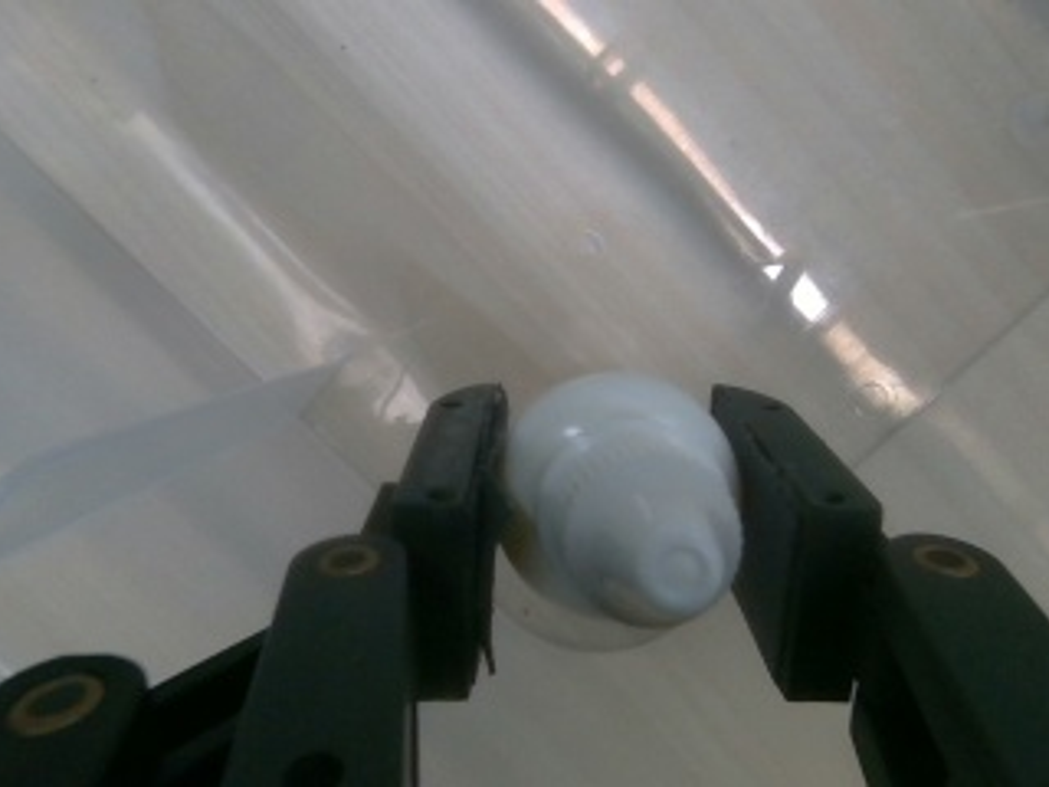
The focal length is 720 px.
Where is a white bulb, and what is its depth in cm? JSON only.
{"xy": [617, 509], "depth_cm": 7.4}
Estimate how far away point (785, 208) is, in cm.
14.5
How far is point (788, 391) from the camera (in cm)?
15.2
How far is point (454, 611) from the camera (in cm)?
7.4
